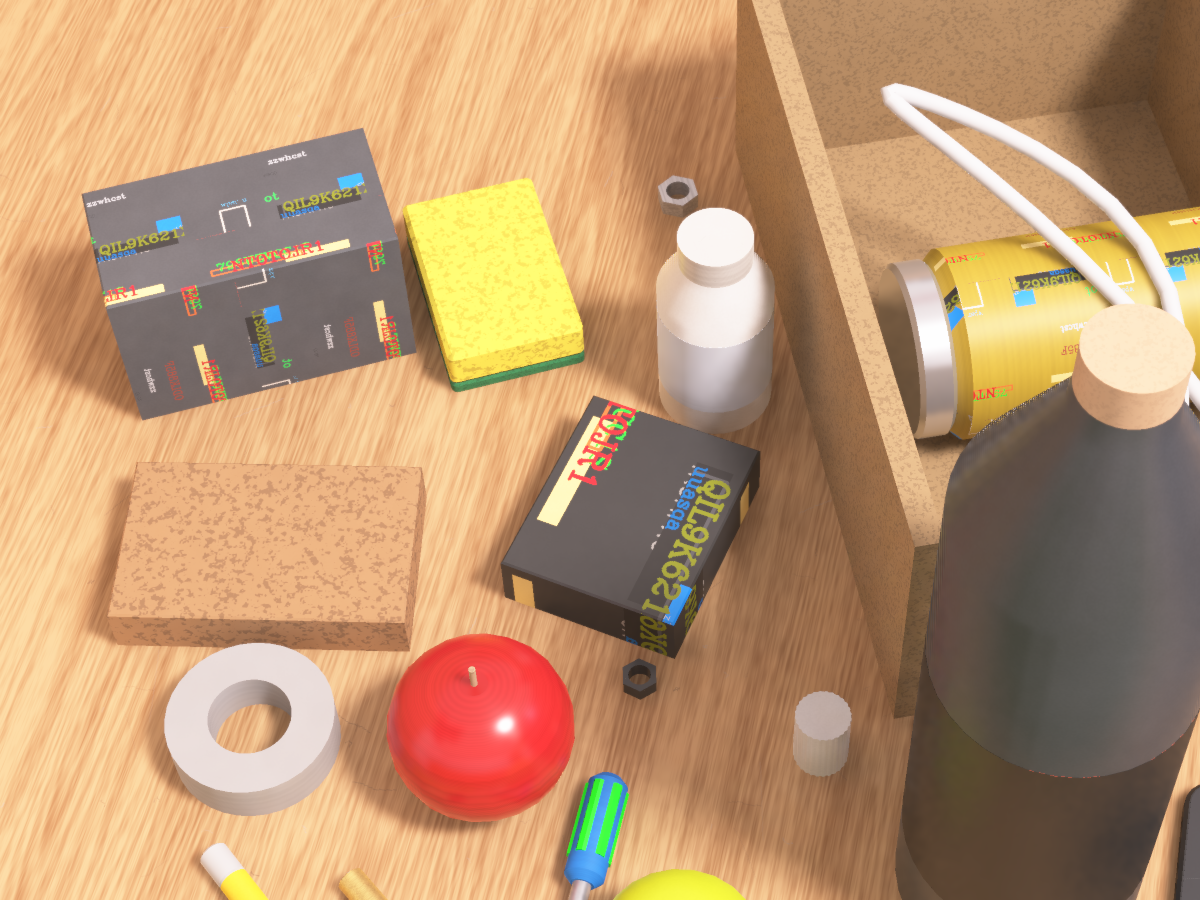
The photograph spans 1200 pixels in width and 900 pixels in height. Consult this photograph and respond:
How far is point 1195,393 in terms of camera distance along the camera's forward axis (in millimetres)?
924

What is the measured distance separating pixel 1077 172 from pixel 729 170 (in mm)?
193

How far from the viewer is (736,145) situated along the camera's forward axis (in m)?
1.09

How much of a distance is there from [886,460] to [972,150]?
28.1 centimetres

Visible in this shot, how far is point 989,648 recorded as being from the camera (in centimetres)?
69.9

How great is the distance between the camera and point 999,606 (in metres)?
0.68

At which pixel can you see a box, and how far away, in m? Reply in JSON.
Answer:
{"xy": [632, 526], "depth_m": 0.948}

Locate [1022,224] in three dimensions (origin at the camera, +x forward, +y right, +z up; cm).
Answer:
(106.1, 18.6, 9.9)

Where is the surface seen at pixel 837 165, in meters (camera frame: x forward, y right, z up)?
(1.085, 0.107, 0.128)

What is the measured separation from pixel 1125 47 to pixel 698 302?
26.1 centimetres

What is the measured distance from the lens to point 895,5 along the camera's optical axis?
1.02 metres

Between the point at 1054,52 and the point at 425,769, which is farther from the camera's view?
the point at 1054,52

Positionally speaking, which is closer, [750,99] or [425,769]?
[425,769]

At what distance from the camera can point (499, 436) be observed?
3.309 ft

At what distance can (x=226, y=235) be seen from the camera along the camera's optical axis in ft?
3.21

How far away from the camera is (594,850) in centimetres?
88.0

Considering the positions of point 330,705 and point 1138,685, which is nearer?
point 1138,685

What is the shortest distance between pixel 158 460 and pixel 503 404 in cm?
14.6
